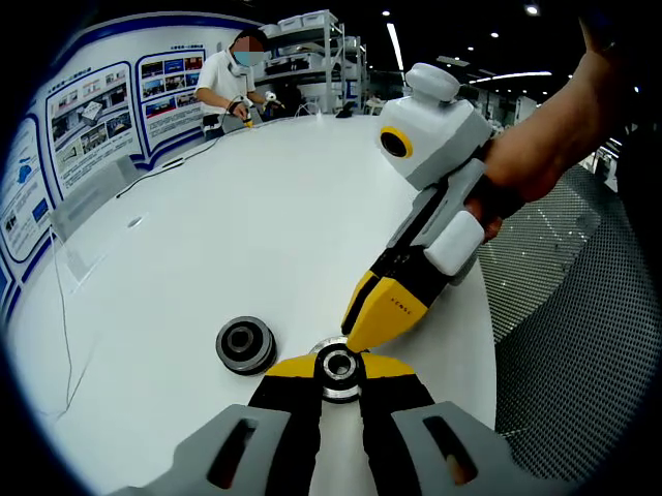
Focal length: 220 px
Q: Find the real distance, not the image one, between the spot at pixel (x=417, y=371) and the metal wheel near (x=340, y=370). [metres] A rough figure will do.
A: Approximately 0.05 meters
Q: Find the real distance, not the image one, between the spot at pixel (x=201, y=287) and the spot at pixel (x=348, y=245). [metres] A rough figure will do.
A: Approximately 0.16 meters
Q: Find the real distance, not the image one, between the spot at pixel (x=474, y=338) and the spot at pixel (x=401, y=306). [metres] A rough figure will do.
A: Approximately 0.09 meters
